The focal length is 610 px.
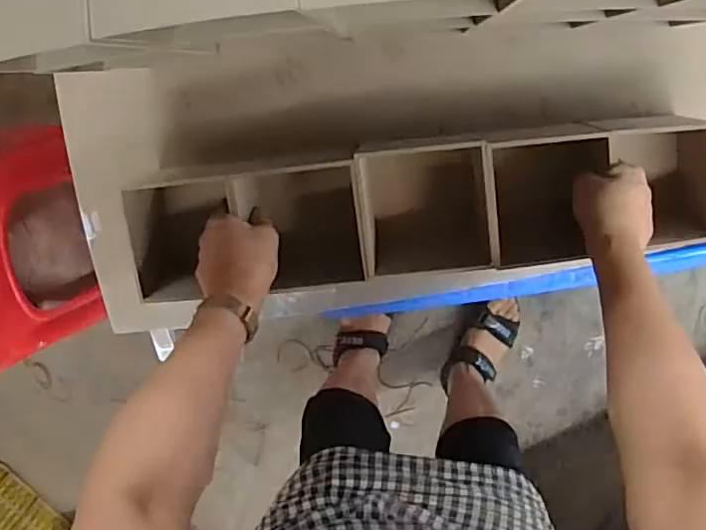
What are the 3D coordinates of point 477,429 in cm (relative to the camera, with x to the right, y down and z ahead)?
(17.6, 24.3, 85.9)

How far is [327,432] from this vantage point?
0.830 meters

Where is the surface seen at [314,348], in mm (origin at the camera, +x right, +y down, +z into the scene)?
(-75, 162, 1177)

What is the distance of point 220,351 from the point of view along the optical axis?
45.2cm

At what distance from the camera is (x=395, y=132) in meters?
0.596

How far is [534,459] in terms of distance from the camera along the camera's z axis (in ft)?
3.962

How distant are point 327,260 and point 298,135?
0.298 m

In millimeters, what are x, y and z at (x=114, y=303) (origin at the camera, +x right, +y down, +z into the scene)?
(-284, 52, 694)

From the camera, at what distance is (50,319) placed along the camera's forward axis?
87.3 cm

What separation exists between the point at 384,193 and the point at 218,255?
0.177m

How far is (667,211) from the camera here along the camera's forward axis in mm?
586

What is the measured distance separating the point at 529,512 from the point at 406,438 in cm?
57.3

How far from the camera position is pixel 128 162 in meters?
0.637

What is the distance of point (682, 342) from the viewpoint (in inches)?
14.84

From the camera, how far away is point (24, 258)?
3.762 ft
